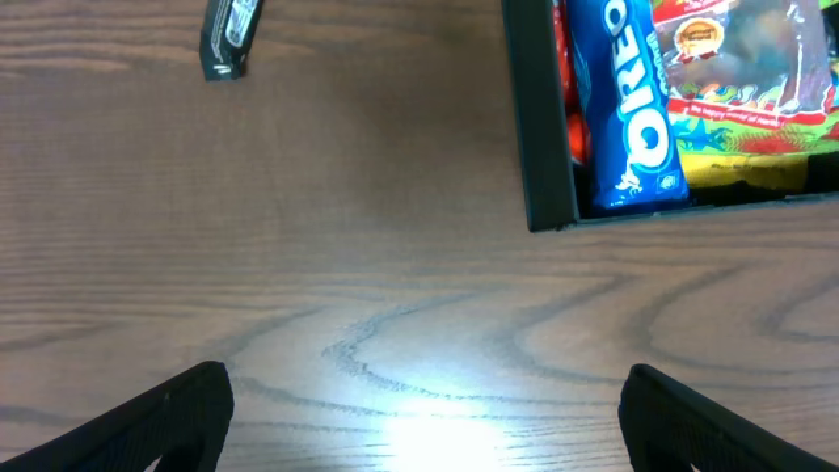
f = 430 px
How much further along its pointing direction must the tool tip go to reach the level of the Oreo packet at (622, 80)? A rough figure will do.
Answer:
16 centimeters
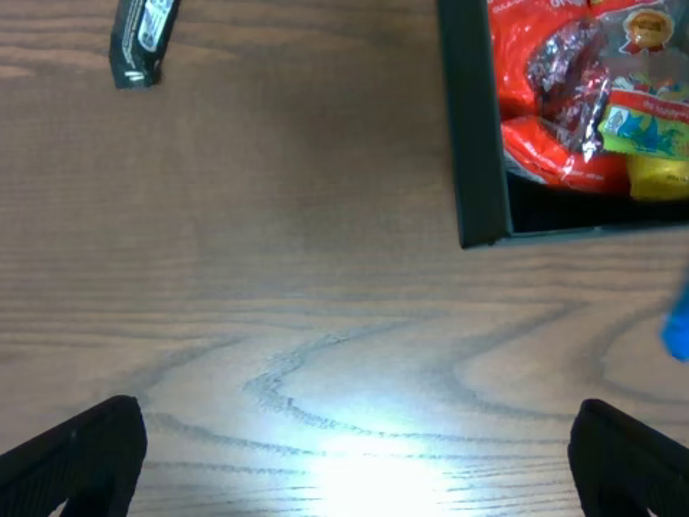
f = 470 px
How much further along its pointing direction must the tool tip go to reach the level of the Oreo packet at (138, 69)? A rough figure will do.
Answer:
24 centimeters
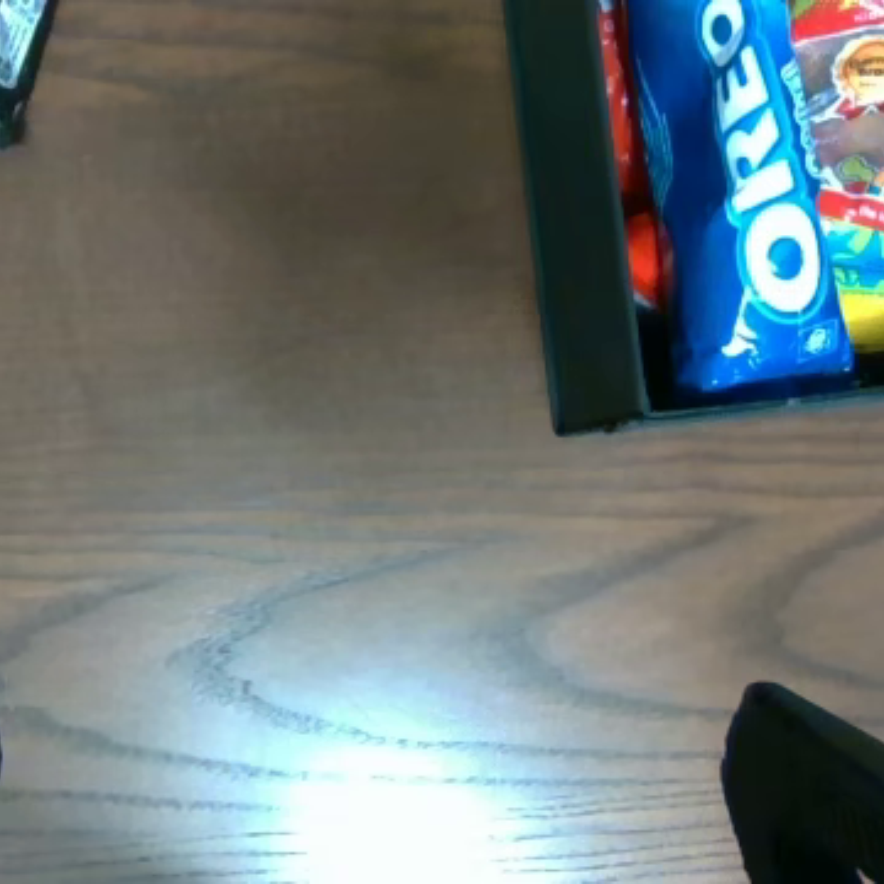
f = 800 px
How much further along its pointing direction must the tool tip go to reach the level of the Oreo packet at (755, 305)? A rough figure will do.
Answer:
14 centimeters
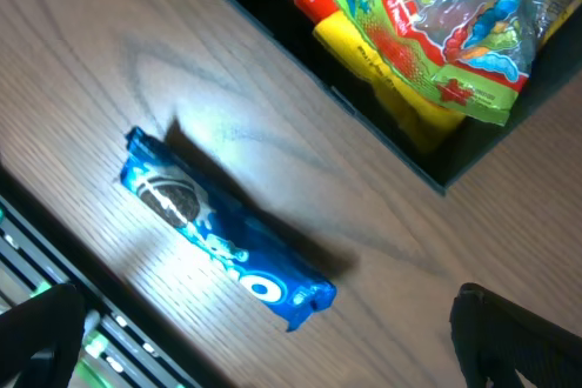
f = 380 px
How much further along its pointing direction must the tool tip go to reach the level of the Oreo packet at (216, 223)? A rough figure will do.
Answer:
16 centimeters
